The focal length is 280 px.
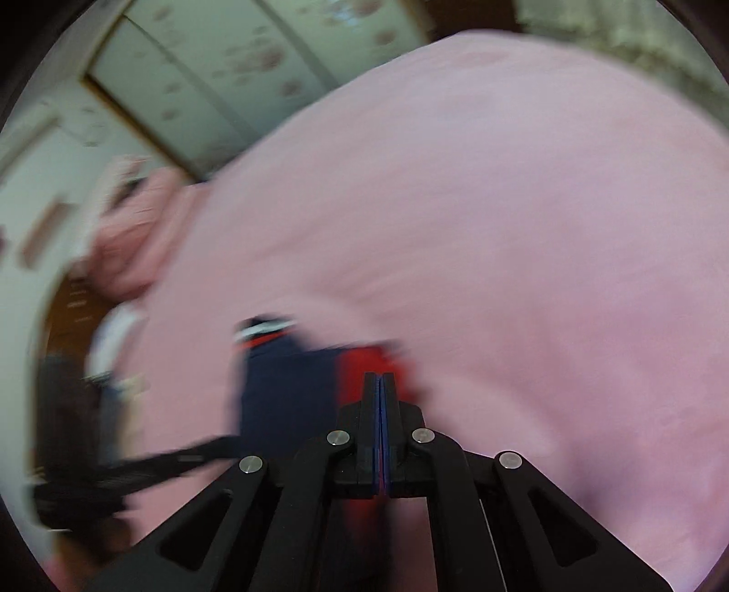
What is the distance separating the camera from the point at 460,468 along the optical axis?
0.063 metres

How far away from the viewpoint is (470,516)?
0.153 feet

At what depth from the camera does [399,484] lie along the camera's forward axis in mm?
65

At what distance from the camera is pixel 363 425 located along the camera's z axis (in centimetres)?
8.6

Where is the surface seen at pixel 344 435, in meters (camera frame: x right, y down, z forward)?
(-0.009, 0.040, 0.080)

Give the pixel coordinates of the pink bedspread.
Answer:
(501,205)

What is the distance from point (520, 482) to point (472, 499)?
15 millimetres

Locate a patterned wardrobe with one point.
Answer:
[219,59]

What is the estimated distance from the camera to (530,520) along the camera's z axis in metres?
0.043

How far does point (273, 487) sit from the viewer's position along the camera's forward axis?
6.2cm

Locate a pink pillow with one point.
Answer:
[132,237]

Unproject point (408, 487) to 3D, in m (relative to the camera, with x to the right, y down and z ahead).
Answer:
(0.009, 0.050, 0.066)

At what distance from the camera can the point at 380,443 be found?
7.9cm

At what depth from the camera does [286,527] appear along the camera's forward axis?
4.4 centimetres

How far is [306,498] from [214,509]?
0.025 meters
